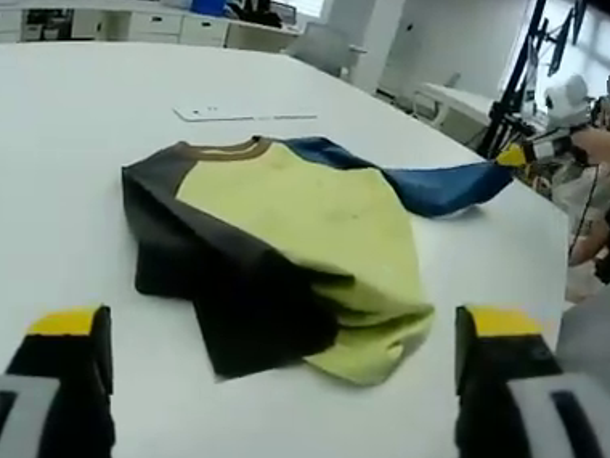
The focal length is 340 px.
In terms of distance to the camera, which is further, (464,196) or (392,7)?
(392,7)

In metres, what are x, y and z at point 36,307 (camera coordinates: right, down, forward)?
(-0.181, 0.065, 0.174)

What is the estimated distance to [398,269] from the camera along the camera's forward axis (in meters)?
0.316

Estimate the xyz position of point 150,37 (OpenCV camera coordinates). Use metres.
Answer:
(-1.080, -1.299, 1.895)

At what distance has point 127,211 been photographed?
10.73 inches

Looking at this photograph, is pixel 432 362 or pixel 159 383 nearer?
pixel 159 383

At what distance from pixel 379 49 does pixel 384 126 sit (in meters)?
4.032

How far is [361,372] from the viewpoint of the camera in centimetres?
21.7

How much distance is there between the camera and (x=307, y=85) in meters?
0.859

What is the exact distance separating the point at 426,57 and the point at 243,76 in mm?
4684

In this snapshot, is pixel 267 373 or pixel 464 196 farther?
pixel 464 196

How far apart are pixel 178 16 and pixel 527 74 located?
7.293 ft

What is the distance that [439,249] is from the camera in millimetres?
393

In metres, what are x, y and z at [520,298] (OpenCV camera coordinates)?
(0.266, 0.097, 0.352)

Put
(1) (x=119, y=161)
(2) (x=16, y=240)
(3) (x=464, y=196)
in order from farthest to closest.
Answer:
(3) (x=464, y=196), (1) (x=119, y=161), (2) (x=16, y=240)

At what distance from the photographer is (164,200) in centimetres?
25.9

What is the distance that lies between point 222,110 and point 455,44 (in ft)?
16.088

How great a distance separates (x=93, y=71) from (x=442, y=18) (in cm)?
514.5

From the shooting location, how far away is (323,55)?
9.057 ft

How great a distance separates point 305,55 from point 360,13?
1653 millimetres

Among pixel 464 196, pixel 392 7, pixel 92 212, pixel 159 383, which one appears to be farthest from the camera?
pixel 392 7

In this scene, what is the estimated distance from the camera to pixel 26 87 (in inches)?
15.77

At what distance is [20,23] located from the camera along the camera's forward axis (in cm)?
118.3
